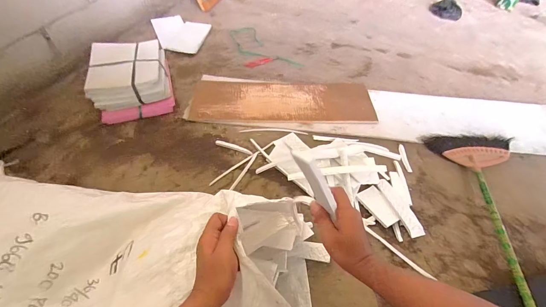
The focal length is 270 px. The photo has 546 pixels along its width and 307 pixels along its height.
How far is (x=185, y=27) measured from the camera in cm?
135.1

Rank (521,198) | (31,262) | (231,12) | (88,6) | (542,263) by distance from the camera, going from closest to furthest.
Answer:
(31,262)
(542,263)
(521,198)
(88,6)
(231,12)

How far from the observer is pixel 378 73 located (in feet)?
3.655

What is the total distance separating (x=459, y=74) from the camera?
112.7cm

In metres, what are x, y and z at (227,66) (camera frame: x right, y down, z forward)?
(-0.192, -0.367, 1.156)

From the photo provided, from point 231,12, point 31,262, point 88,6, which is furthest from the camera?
point 231,12

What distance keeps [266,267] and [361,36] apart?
3.770 ft

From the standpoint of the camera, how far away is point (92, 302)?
0.524 meters

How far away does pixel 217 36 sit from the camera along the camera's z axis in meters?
1.307

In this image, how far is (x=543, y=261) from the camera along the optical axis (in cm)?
73.1

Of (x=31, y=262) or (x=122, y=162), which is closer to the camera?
(x=31, y=262)

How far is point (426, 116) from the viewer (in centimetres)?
103.1

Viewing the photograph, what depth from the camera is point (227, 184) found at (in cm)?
84.2

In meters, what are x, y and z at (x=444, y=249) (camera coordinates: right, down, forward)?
(0.445, 0.250, 0.711)

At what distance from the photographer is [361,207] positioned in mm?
793

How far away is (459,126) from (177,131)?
101.7cm

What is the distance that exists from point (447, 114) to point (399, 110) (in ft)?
0.605

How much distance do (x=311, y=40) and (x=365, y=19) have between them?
33.0 cm

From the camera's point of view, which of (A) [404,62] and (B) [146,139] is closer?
(B) [146,139]

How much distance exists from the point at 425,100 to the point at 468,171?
1.174 feet

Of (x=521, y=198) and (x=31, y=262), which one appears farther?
(x=521, y=198)

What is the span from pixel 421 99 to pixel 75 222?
3.880ft

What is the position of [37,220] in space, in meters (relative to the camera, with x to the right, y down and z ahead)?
(-0.480, 0.137, 0.558)
